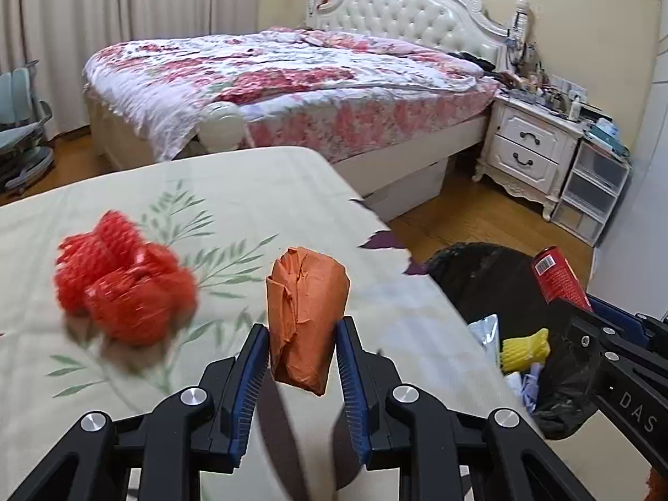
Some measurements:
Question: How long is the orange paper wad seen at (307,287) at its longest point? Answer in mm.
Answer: about 50 millimetres

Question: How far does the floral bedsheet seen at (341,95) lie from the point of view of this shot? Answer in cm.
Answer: about 81.2 centimetres

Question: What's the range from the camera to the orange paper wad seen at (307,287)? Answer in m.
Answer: about 0.120 metres

